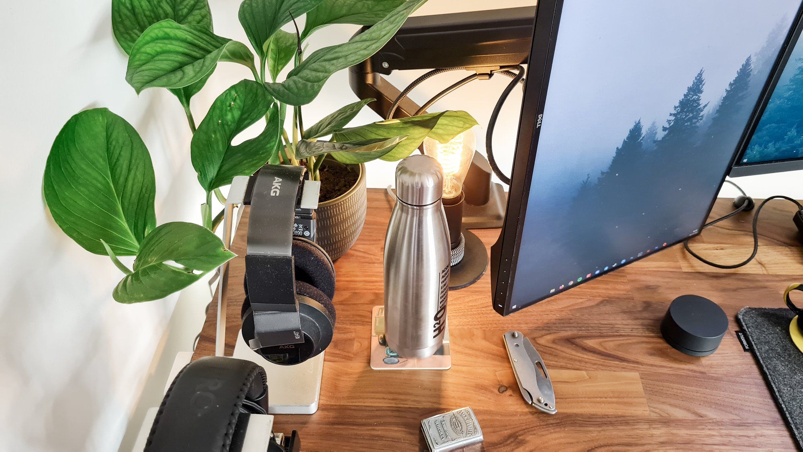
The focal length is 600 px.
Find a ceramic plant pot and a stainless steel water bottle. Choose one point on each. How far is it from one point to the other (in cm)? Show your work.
Ceramic plant pot: at (343, 218), depth ≈ 82.7 cm
Stainless steel water bottle: at (416, 260), depth ≈ 65.9 cm
Gap across the image ≈ 10.8 cm
Depth gap = 82.7 - 65.9 = 16.8 cm
Total distance = sqrt(gap across the image^2 + depth gap^2) = sqrt(10.8^2 + 16.8^2) = 20.0 cm
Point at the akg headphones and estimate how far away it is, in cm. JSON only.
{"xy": [285, 269], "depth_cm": 54.2}
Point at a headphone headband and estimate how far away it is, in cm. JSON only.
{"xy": [273, 255], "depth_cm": 53.5}
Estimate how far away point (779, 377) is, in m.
0.742
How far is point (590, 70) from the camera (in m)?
0.551
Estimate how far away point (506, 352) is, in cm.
77.5
